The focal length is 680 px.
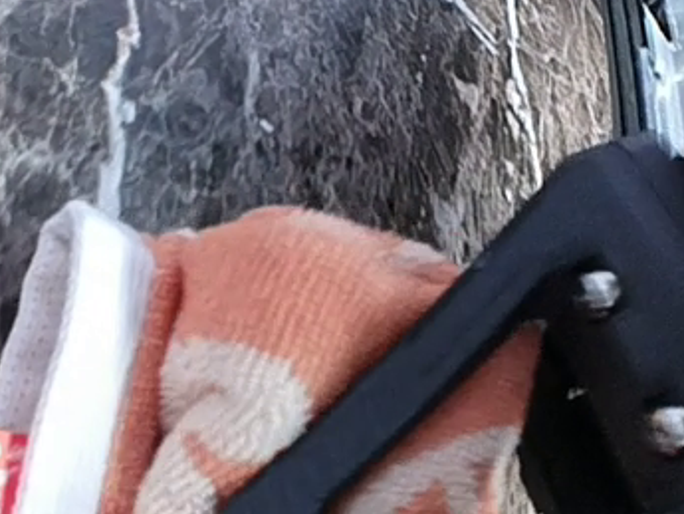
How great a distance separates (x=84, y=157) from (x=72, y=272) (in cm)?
3.1

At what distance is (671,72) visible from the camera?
458 millimetres

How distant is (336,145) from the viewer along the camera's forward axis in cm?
16.8

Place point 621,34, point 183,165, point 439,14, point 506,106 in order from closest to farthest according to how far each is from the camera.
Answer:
point 183,165, point 439,14, point 506,106, point 621,34

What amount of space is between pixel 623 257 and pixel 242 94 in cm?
9.7

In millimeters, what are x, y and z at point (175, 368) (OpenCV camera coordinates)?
(-23, 15, 92)

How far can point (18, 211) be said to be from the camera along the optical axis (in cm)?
10.6

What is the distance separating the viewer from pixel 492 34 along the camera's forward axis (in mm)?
249

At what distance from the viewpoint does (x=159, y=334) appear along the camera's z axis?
9.7cm

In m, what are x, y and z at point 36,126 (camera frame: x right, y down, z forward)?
(-0.054, -0.024, 0.111)

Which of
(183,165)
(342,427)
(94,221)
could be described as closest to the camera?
(342,427)

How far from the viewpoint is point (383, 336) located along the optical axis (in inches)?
3.22

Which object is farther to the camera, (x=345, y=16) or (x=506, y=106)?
(x=506, y=106)

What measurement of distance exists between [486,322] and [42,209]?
76mm

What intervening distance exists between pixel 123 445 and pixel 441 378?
4.7cm

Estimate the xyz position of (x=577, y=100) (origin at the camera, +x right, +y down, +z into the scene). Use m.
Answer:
(0.111, -0.074, 0.301)

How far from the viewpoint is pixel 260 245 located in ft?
0.30

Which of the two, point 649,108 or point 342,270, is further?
point 649,108

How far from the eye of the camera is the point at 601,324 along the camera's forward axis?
8.1 cm

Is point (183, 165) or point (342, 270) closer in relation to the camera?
point (342, 270)

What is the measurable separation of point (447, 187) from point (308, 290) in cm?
12.4

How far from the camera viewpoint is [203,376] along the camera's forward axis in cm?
8.8
